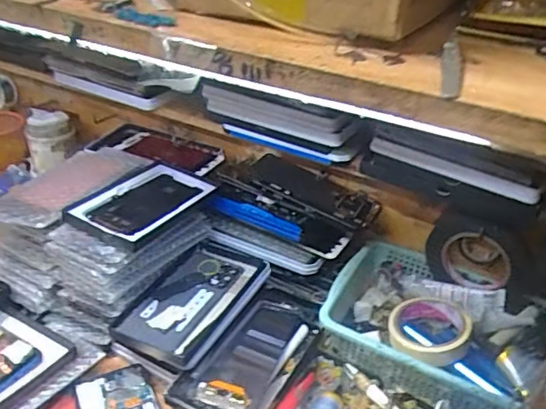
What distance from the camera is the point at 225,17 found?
37.1 cm

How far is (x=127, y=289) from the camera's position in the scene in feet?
1.92

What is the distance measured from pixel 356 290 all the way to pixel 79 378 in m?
0.34

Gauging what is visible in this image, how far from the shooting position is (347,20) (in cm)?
33.4

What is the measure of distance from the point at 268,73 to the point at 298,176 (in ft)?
1.31

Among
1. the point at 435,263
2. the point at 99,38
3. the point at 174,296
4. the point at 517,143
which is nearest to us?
the point at 517,143

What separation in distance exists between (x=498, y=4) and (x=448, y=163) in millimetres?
178

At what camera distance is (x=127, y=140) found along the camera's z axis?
754 millimetres

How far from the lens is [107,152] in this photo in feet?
2.33

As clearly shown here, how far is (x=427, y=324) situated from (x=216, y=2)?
46.5 centimetres

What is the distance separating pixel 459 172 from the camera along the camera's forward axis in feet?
1.78

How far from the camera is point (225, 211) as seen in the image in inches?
27.57

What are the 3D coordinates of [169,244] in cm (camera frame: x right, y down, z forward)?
(-12.2, 4.7, 62.5)

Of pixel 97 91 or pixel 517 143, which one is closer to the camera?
pixel 517 143

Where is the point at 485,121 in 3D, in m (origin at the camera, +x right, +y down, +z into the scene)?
(0.107, -0.042, 0.262)

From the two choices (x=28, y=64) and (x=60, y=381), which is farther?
(x=28, y=64)

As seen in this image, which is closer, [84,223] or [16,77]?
[84,223]

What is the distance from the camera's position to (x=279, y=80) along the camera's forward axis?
0.999ft

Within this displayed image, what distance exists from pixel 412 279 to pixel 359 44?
437 millimetres

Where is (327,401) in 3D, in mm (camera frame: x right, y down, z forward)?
(56, 203, 539)

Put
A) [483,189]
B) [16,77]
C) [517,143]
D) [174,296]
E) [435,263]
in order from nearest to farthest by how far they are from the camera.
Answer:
1. [517,143]
2. [483,189]
3. [174,296]
4. [435,263]
5. [16,77]

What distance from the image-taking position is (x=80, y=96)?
81.8 cm

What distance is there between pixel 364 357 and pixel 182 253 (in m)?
0.25
